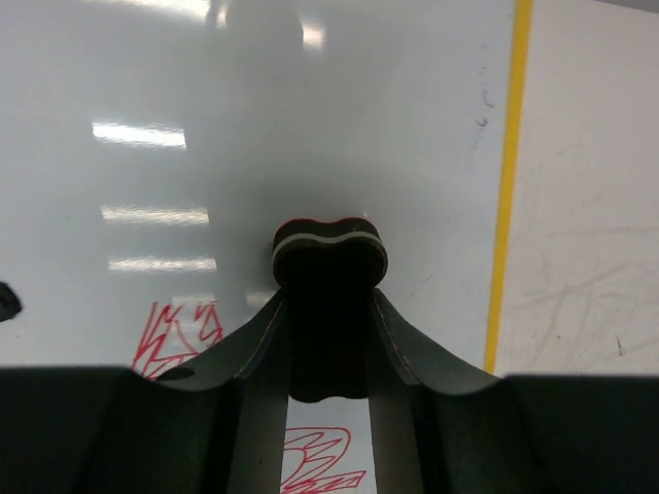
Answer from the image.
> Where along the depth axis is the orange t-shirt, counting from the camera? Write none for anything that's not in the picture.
none
> The eraser is how far from the camera? Write none for anything that's not in the picture.
about 13.6cm
> How far is pixel (370,152) located from pixel (314,26)?
about 4.5cm
> Need depth of pixel (362,205) from the camera.
about 15.2cm
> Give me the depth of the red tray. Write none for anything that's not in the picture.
none
